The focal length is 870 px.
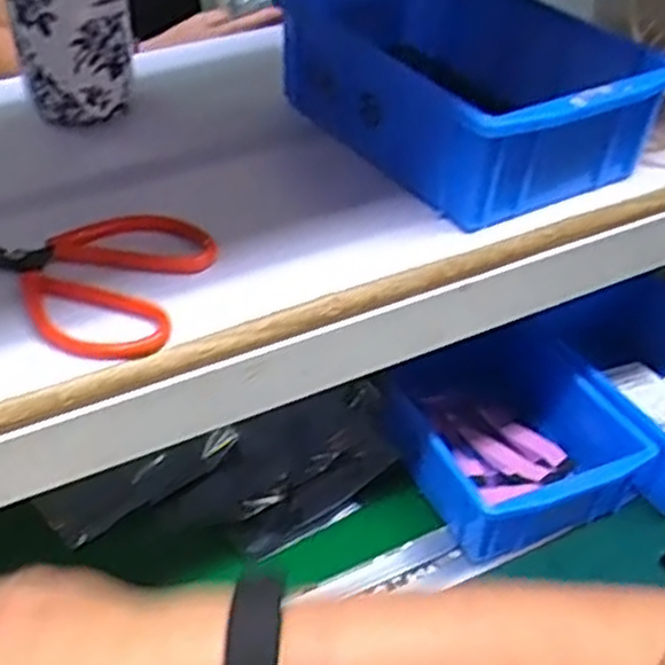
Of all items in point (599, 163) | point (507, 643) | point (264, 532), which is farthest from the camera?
point (264, 532)

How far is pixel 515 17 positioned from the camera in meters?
0.551

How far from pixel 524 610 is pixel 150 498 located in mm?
306

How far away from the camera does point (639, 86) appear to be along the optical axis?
0.436m

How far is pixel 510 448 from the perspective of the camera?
0.633m

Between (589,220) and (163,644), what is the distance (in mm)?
310

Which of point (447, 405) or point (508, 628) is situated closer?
point (508, 628)

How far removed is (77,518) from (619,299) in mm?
462

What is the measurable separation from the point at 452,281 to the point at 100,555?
0.297 meters

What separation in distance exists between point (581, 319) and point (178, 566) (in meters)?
0.403

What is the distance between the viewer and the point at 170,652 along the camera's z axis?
1.133 ft

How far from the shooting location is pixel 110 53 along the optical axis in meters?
0.504

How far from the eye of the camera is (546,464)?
2.048 feet

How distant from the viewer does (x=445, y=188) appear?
45.5 cm

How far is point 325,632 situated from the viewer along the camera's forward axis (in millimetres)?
353

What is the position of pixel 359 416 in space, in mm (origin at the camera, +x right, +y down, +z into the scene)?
(19, 61, 625)

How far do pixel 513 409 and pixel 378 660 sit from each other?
1.137 ft

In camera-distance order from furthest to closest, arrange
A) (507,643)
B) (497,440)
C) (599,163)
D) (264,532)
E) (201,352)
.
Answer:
(497,440) > (264,532) > (599,163) > (201,352) > (507,643)

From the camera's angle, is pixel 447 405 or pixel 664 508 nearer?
pixel 664 508

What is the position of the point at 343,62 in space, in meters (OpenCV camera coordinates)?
(0.005, -0.148, 0.498)

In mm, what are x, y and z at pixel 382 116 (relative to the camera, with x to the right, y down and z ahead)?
(26, -115, 483)

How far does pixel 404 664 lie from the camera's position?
343mm

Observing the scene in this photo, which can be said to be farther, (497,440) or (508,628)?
(497,440)
